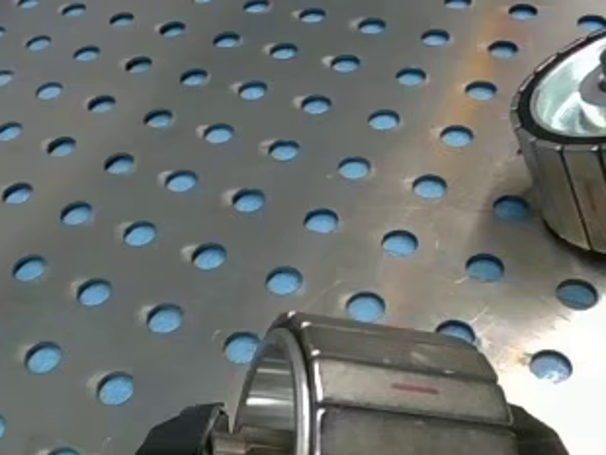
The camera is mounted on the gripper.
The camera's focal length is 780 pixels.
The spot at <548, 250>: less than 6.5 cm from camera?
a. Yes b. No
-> b
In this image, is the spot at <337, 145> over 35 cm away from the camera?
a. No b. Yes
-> a
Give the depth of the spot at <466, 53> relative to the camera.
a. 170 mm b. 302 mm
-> a
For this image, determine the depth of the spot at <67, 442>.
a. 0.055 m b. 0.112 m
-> b
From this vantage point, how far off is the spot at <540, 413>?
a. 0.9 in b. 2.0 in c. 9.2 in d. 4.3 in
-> d
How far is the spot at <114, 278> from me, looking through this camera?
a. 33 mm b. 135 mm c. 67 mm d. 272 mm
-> b
